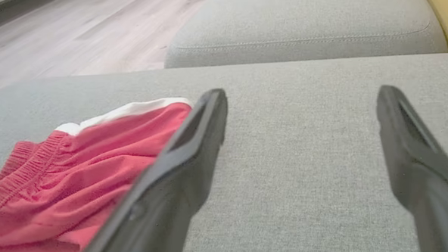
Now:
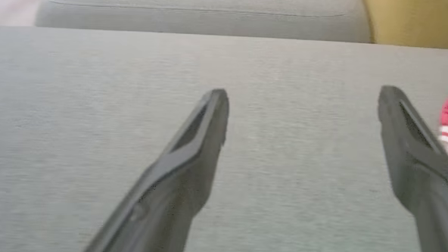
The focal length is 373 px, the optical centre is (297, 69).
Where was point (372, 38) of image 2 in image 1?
out of view
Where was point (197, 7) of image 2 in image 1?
[292, 39]
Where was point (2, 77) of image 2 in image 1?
hidden
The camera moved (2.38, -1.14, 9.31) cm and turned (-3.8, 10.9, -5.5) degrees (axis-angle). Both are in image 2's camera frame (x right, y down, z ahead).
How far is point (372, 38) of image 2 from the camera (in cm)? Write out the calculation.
In image 1: out of view, so can't triangulate
Depth by eye ~ 64.7 cm
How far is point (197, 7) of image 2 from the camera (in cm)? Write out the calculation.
In image 1: (292, 39)
Lens distortion: small
Without the rotation = (292, 39) rotated by (3.8, -10.9, 5.5) degrees = (224, 9)
Shift in x = 224 - 197 = 27 px
Pixels from centre = 224 - 297 = -73 px
Depth = (focal length * move right - pixels from centre * move ahead) / shift = (373 * 2.38 - (-73) * 9.31) / 27 = (887.74 - (-679.63)) / 27 = 1567.37 / 27 = 58.1 cm
